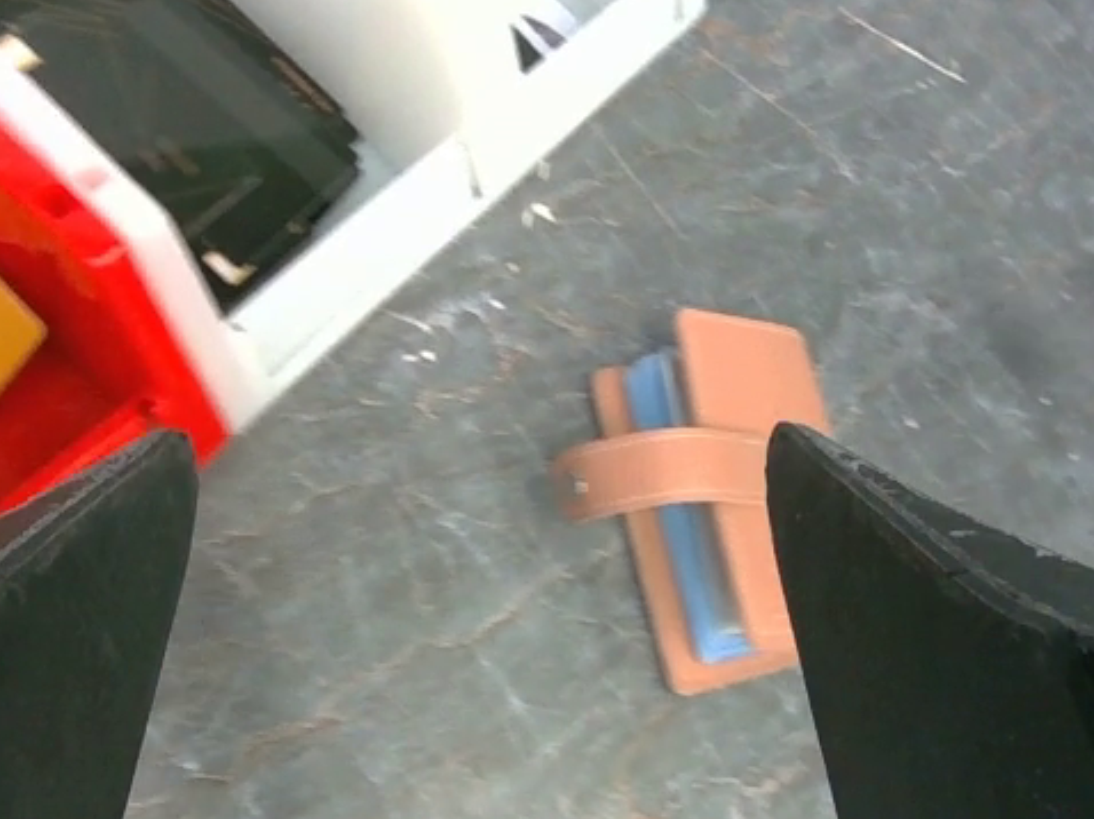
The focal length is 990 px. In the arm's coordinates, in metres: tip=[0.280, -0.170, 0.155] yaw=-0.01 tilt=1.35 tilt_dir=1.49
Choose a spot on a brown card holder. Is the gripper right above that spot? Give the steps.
Brown card holder: pixel (628, 474)
Going straight down, the gripper lands at: (322, 616)
Gap right in the picture ≈ 0.080 m
Gap up in the picture ≈ 0.038 m
Picture right, in the arm's axes = (cos(yaw), sin(yaw)) = (cos(-0.01), sin(-0.01)) = (1.000, -0.010)
Picture up, in the arm's axes = (-sin(yaw), cos(yaw)) = (0.010, 1.000)
Move = gap right × picture right + gap up × picture up = 0.080 × (1.000, -0.010) + 0.038 × (0.010, 1.000) = (0.080, 0.037) m
Goal = tip + move = (0.280, -0.170) + (0.080, 0.037) = (0.360, -0.133) m
Length of the move = √(0.080² + 0.037²) = 0.088 m
Lined up (within 0.02 m)? 0.088 ≥ 0.02, so no
